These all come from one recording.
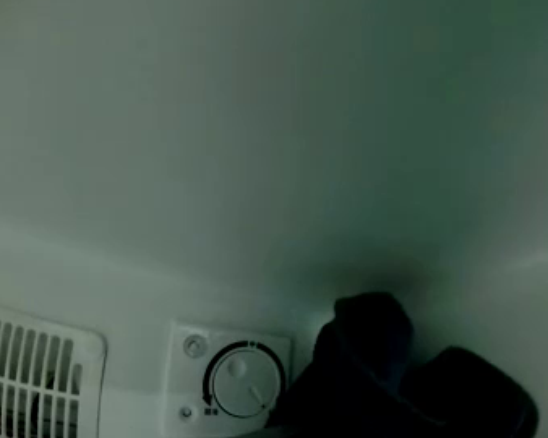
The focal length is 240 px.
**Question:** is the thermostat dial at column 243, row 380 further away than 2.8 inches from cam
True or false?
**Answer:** true

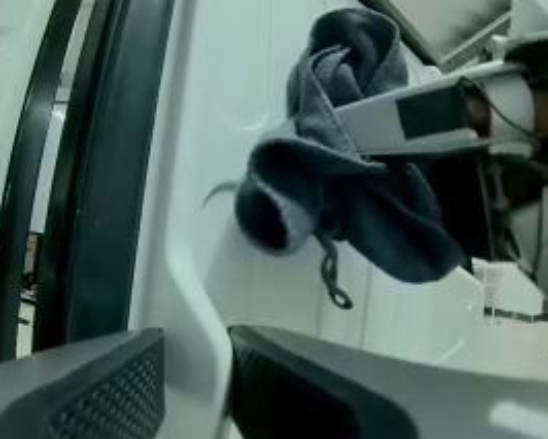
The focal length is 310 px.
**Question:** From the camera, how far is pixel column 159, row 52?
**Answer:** about 4.5 inches

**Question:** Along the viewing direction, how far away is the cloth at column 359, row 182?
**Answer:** about 6.0 inches

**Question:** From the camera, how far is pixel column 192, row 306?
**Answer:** about 4.5 inches

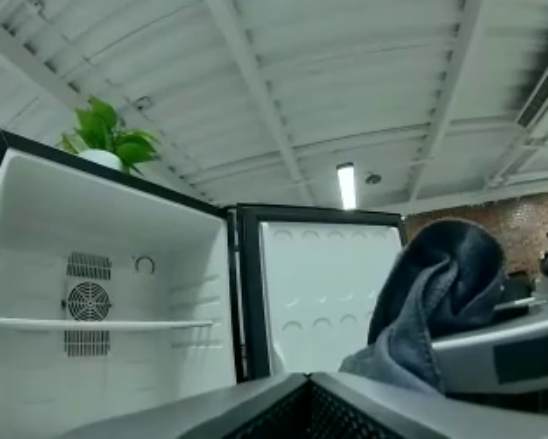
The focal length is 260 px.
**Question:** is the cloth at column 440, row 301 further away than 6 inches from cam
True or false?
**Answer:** false

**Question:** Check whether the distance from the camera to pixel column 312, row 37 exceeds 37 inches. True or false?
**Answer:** true

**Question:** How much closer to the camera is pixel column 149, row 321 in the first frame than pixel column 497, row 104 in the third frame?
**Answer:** 81.2 inches

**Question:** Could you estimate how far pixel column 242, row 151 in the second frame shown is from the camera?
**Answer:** about 6.4 inches

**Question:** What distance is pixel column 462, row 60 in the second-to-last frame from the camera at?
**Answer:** about 100.4 inches

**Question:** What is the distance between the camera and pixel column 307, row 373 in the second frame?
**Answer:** about 3.4 inches

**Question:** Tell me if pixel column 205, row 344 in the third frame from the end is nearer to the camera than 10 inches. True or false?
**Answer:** true

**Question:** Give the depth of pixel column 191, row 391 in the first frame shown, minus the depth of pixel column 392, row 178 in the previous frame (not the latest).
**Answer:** -2.0 inches

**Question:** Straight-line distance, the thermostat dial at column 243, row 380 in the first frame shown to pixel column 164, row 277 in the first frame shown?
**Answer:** about 2.6 inches

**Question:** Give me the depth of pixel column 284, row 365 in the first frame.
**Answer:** about 4.9 inches

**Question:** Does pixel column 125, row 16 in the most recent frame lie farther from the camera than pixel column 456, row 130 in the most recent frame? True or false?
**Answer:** false

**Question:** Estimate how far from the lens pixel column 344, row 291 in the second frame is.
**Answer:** about 8.7 inches

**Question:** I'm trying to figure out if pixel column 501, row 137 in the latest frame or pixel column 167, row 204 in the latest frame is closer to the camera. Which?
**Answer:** pixel column 167, row 204 in the latest frame

